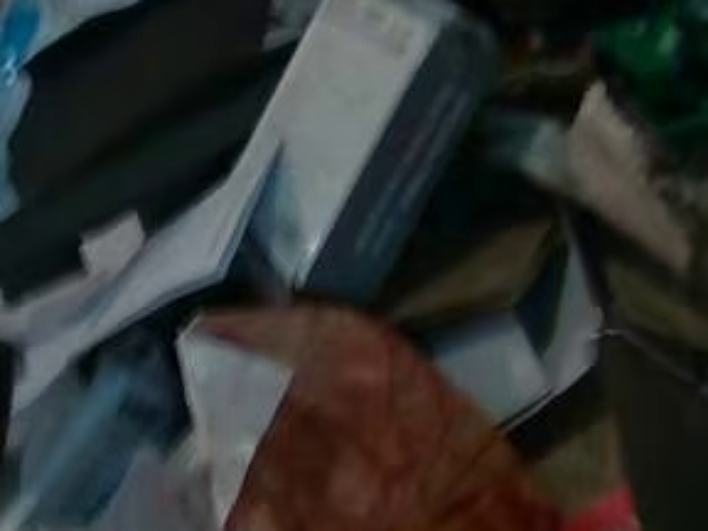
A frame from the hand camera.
Between the surface at (687,401) and the surface at (360,288), how far is it, in cm?
Approximately 17.4 cm.

Between the surface at (256,239) and the surface at (566,301), how far is it, in cm?
Approximately 8.3 cm.

Between the surface at (315,315) and the surface at (652,357), how far is it, in cm?
Approximately 15.0 cm.

What's the range from the camera to the surface at (687,401), in cm?
Approximately 9.6 cm.

Distance of the surface at (360,288) from the lens, in cm?
Approximately 26.8 cm.

